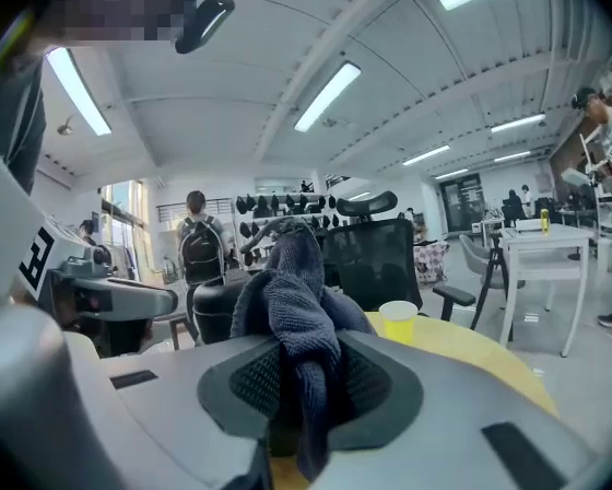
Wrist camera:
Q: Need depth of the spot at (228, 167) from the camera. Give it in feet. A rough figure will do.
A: 10 ft
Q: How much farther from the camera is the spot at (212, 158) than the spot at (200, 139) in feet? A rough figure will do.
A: 2 ft
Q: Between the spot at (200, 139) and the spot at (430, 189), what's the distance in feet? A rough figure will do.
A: 20 ft
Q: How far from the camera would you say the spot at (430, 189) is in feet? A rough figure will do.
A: 14 ft
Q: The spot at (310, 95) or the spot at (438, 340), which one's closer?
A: The spot at (438, 340)
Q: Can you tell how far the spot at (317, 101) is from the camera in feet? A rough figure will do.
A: 5 ft
